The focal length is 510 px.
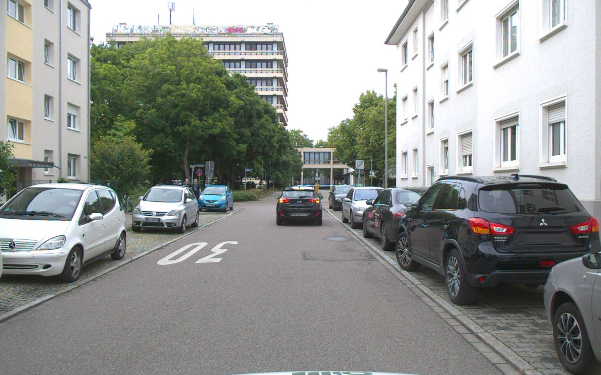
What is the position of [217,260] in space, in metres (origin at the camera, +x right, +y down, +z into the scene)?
(-1.83, 1.52, 10.50)

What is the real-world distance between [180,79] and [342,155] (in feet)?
105

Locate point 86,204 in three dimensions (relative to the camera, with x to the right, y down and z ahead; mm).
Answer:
(-4123, 365, 9535)

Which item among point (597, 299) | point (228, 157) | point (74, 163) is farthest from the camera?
point (228, 157)

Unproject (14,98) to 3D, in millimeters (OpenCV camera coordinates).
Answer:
(-13382, -3763, 23215)

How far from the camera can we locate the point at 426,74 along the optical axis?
25.3m

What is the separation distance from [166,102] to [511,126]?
3375 centimetres

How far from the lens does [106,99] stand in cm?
5329

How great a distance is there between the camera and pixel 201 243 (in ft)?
46.1

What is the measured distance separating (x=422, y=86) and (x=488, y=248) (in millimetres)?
20540

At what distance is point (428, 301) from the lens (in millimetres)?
6704

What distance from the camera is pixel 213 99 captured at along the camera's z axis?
51.6m

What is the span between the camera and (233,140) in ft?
166

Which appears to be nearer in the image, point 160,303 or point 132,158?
point 160,303

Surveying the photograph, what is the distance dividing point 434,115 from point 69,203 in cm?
1755

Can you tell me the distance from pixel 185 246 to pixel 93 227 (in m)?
4.05

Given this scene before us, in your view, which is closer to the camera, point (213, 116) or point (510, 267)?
point (510, 267)

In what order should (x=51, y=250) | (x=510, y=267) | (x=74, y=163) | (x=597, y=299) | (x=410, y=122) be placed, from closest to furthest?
(x=597, y=299) → (x=510, y=267) → (x=51, y=250) → (x=410, y=122) → (x=74, y=163)

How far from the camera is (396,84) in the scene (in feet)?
105

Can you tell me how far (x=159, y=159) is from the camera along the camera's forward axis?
5238cm

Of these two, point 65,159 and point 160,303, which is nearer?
point 160,303

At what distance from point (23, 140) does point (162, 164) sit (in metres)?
29.5

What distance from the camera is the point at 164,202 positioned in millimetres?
17419
